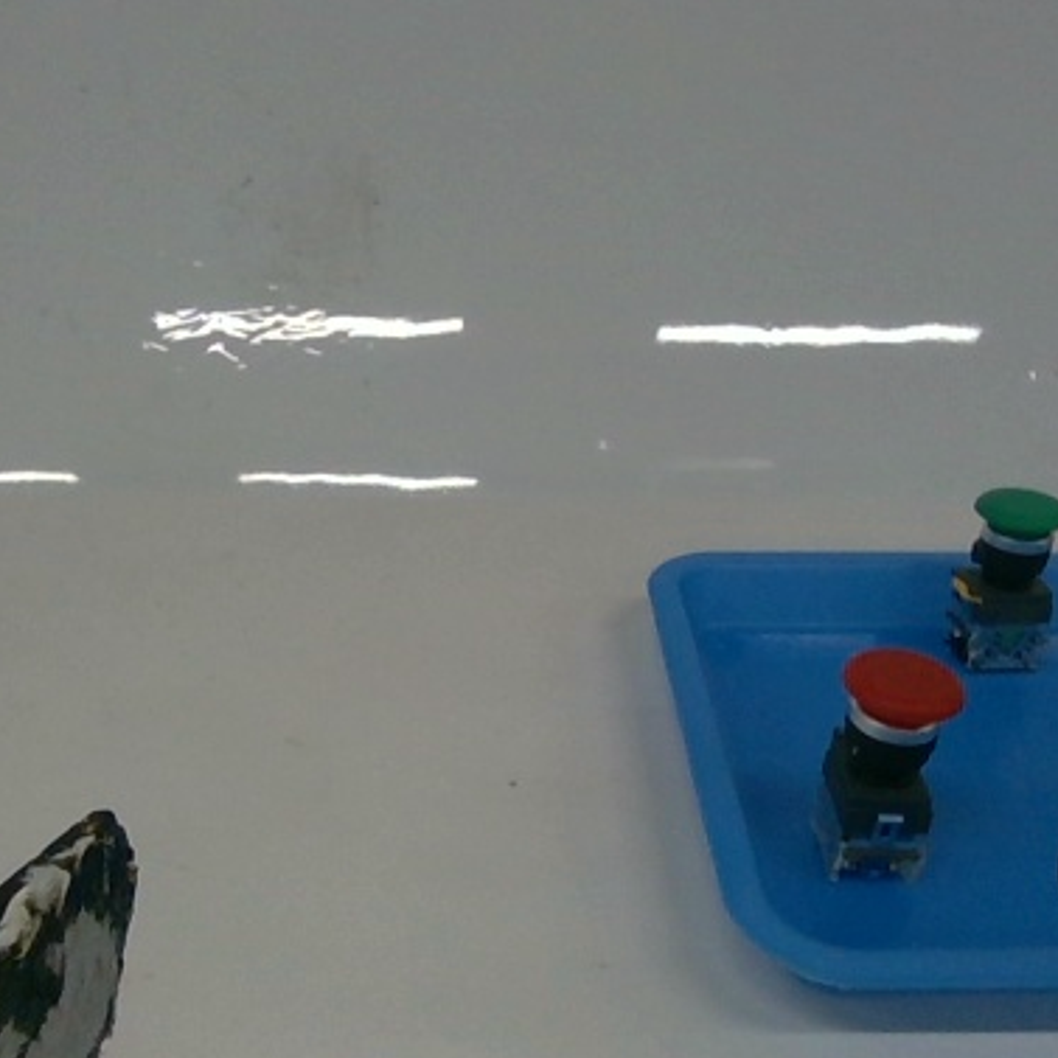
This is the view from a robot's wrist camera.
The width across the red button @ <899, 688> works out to 4cm.
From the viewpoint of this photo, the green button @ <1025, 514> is 48cm away.
